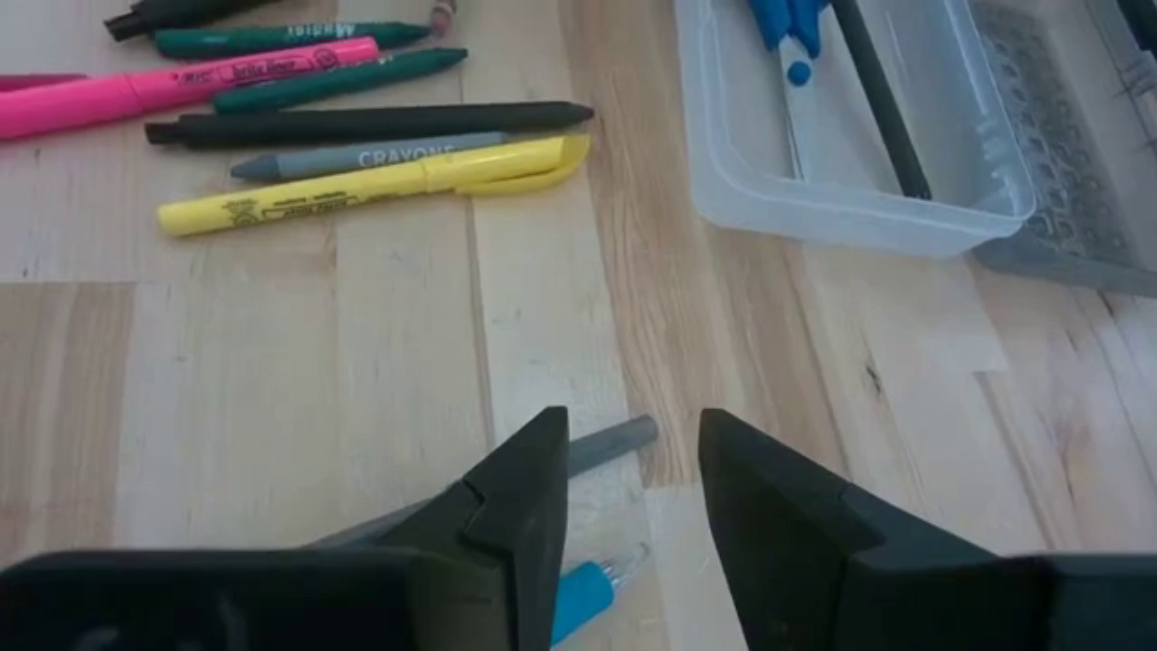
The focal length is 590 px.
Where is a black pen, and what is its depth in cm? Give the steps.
Position in the image: (371, 123)
Edges: (147, 134), (593, 116)
Span in the image = √((593 - 147)² + (134 - 116)²) = 446 px
Actual span ≈ 14.7 cm
Depth = focal length × actual span / span in the image = 590 × 14.7 / 446 = 19.4 cm
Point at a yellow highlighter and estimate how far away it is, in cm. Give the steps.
Position in the image: (371, 187)
Edges: (158, 212), (585, 159)
Span in the image = √((585 - 158)² + (212 - 159)²) = 430 px
Actual span ≈ 13.4 cm
Depth = focal length × actual span / span in the image = 590 × 13.4 / 430 = 18.4 cm
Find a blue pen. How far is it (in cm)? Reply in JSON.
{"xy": [586, 592], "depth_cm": 15.7}
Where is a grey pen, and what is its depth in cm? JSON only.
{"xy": [613, 443], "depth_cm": 18.0}
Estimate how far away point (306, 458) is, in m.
0.158
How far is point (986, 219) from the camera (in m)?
0.209
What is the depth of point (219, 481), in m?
0.150
